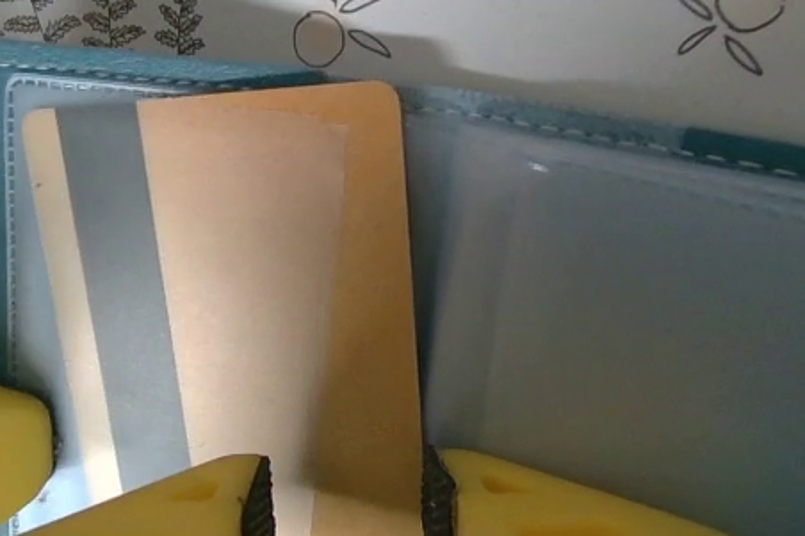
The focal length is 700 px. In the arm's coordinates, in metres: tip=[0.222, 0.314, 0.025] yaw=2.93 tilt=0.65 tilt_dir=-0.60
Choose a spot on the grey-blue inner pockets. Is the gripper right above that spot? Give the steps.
Grey-blue inner pockets: pixel (656, 328)
Where the gripper would land: (352, 480)
Error right in the image ≈ 0.035 m
Error up in the image ≈ 0.027 m
Image right, in the arm's axes = (cos(yaw), sin(yaw)) = (cos(2.93), sin(2.93)) = (-0.978, 0.210)
Image up, in the arm's axes = (-sin(yaw), cos(yaw)) = (-0.210, -0.978)
Move = error right × image right + error up × image up = 0.035 × (-0.978, 0.210) + 0.027 × (-0.210, -0.978) = (-0.040, -0.019) m
Goal = tip + move = (0.222, 0.314) + (-0.040, -0.019) = (0.182, 0.295) m
Distance to move = √((-0.040)² + (-0.019)²) = 0.044 m
Lined up (within 0.02 m)? 0.044 ≥ 0.02, so no
